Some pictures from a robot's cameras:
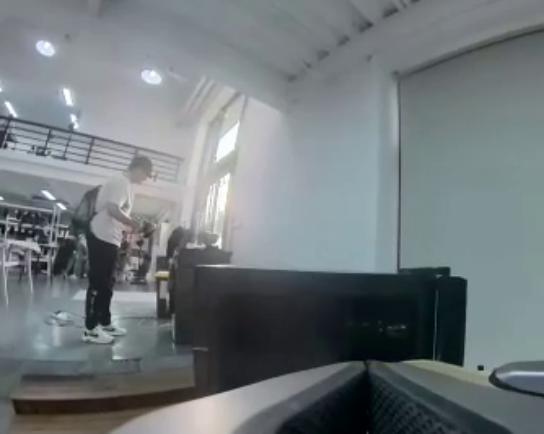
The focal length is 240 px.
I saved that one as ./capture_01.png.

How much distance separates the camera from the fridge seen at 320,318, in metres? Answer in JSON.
{"value_m": 0.372}
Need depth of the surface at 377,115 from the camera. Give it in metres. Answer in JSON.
{"value_m": 1.648}
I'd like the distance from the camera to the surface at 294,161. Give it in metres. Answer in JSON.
{"value_m": 2.486}
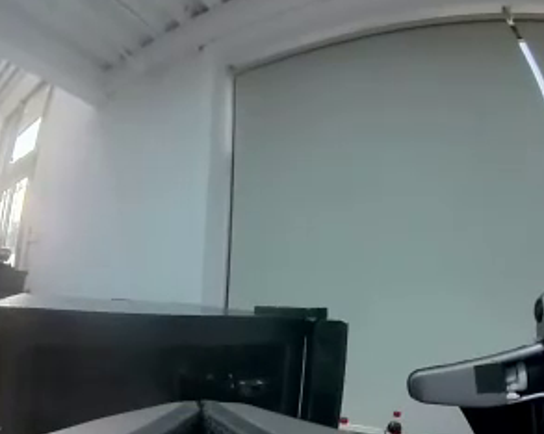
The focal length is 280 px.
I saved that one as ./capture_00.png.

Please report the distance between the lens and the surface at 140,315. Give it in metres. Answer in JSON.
{"value_m": 0.263}
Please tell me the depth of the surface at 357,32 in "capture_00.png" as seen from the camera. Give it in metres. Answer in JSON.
{"value_m": 1.770}
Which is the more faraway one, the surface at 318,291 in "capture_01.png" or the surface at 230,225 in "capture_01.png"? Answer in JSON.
{"value": "surface at 230,225 in \"capture_01.png\""}
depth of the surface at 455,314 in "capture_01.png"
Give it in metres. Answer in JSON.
{"value_m": 0.316}
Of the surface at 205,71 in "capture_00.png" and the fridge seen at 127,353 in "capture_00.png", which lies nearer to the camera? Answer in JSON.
{"value": "fridge seen at 127,353 in \"capture_00.png\""}
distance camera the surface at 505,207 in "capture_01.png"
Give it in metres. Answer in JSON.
{"value_m": 0.950}
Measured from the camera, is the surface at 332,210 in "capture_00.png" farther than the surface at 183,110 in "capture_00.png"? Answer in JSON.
{"value": false}
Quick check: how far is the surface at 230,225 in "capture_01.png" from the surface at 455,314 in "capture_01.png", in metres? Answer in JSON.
{"value_m": 3.432}
